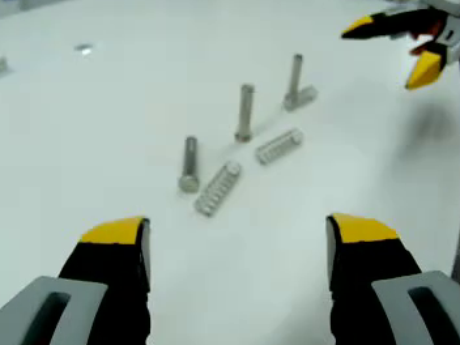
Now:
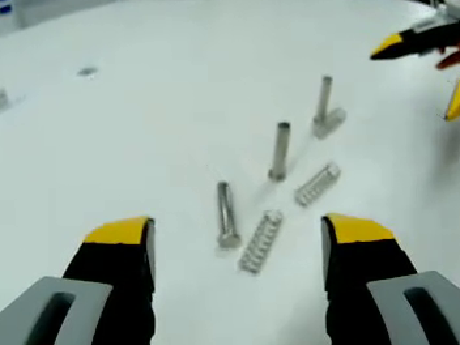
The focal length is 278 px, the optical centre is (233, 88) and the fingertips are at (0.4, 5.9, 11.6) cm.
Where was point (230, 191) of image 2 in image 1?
[195, 144]
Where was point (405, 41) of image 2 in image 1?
[376, 22]
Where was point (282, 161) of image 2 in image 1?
[248, 123]
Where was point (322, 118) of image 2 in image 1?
[293, 94]
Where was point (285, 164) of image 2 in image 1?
[250, 126]
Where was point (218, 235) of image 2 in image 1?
[179, 179]
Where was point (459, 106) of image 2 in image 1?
[420, 76]
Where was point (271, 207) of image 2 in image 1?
[231, 160]
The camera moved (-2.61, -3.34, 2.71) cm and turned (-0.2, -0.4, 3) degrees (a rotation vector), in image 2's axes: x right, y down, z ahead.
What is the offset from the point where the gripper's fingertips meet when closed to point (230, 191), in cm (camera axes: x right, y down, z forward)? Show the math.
Match in image 1: (195, 144)
Lens distortion: too large to triangulate
Depth by eye ≈ 22.9 cm
Right of the camera ≈ -0.2 cm
Down from the camera ≈ 8.9 cm
From the fingertips = (right, down, depth) - fingertips = (-0.2, 8.9, 22.9) - (0.4, 5.9, 11.6) = (-0.6, 3.0, 11.3) cm
Is that point where the fingertips would close? no
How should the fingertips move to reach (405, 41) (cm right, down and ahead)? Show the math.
Match in image 1: (376, 22)
Lens distortion: too large to triangulate
Depth by eye ≈ 26.8 cm
Right of the camera ≈ 19.5 cm
Down from the camera ≈ -5.4 cm
From the fingertips = (right, down, depth) - fingertips = (19.5, -5.4, 26.8) - (0.4, 5.9, 11.6) = (19.1, -11.3, 15.2) cm
Is that point where the fingertips would close? no
